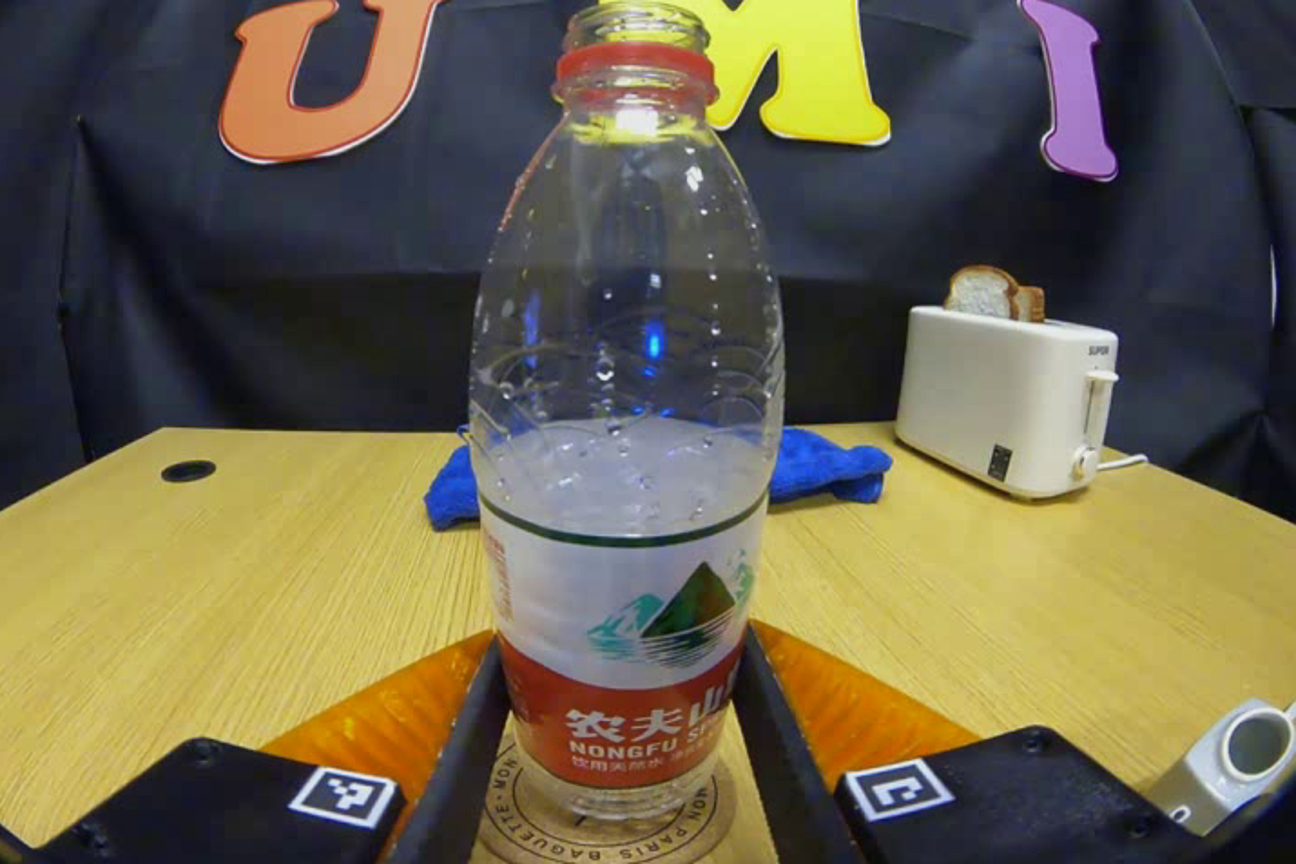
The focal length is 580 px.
Question: what is distance of the bottle at 626,332 to the camera
(A) 88mm
(B) 139mm
Answer: (A) 88mm

Question: Check whether the bottle at 626,332 measures more than 90mm from side to side.
(A) Yes
(B) No
Answer: (B) No

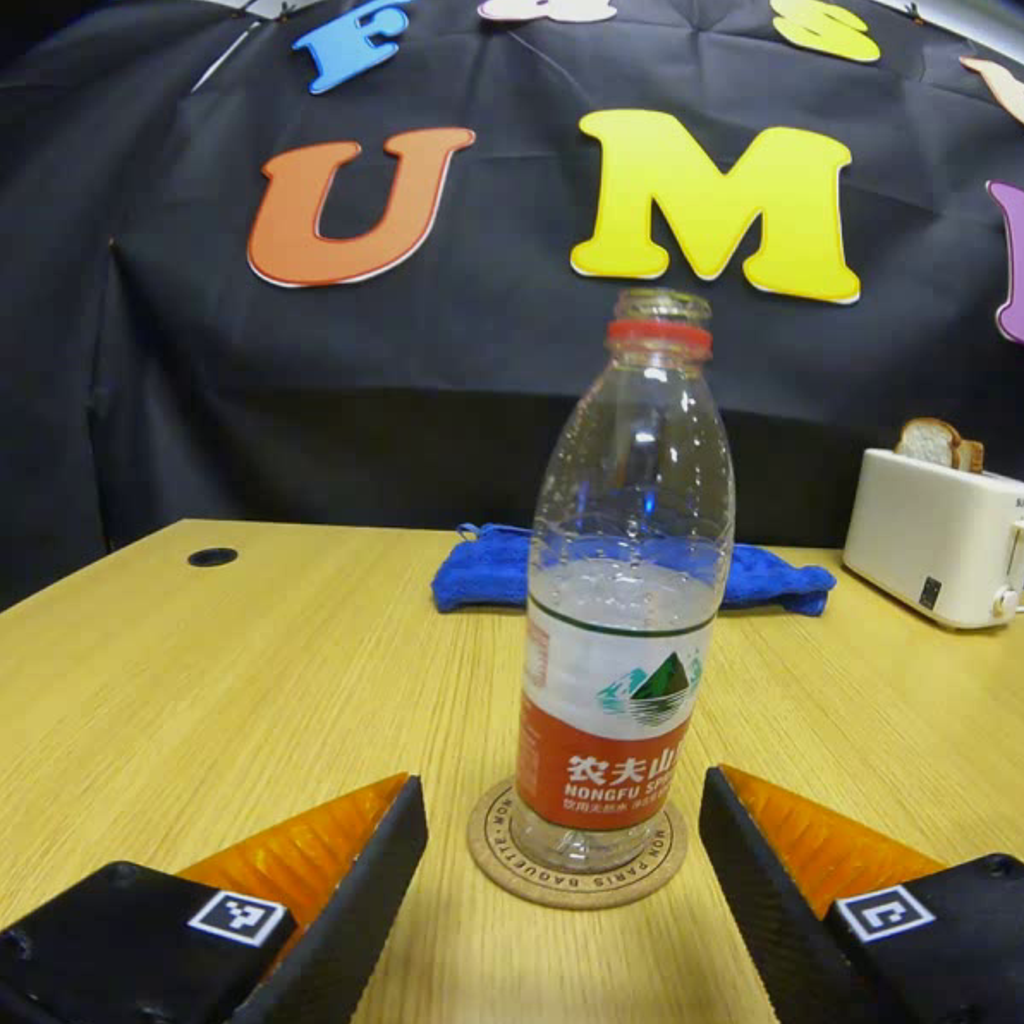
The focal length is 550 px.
Question: what is distance of the bottle at 633,535 to the camera
(A) 134mm
(B) 32mm
(C) 66mm
Answer: (A) 134mm

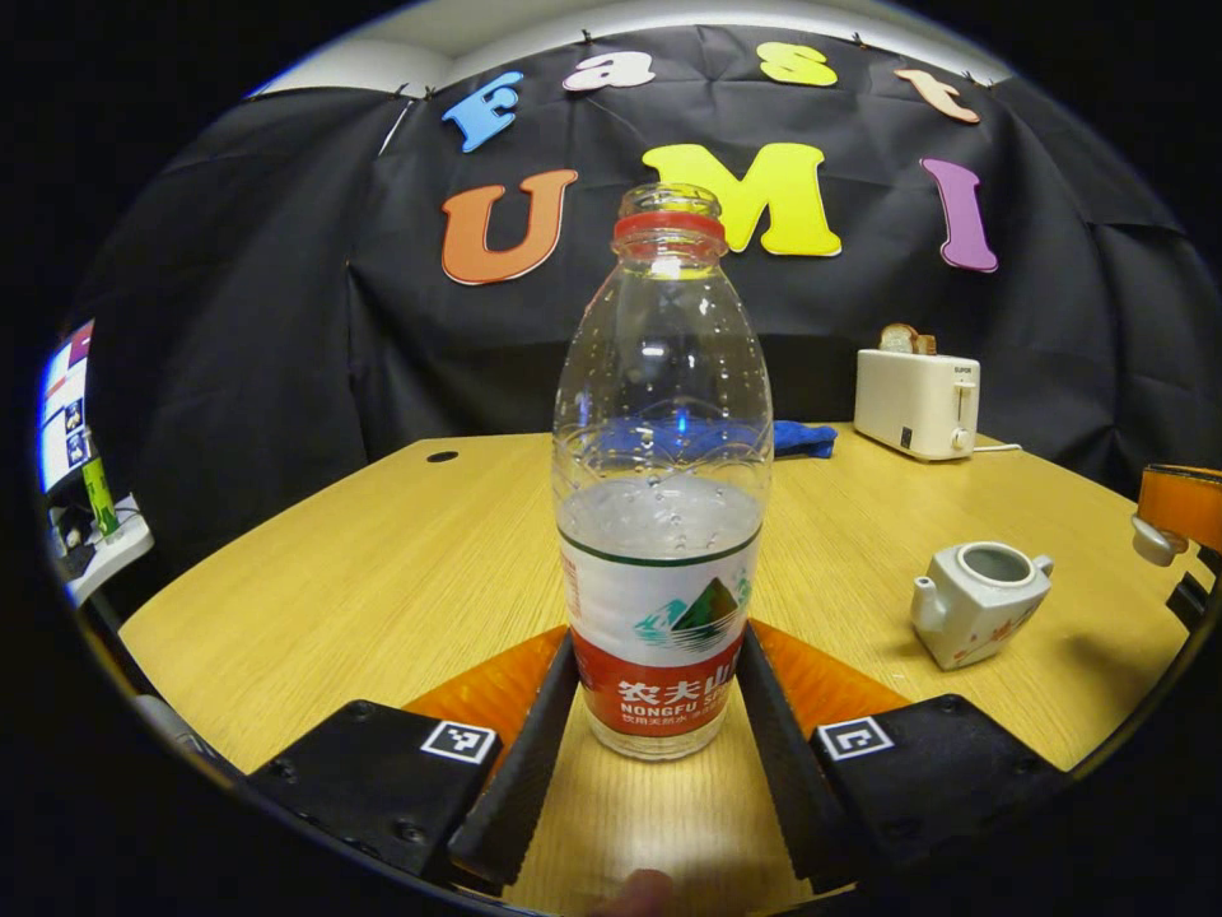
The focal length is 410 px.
Question: what is distance of the bottle at 662,412 to the camera
(A) 88mm
(B) 192mm
Answer: (A) 88mm

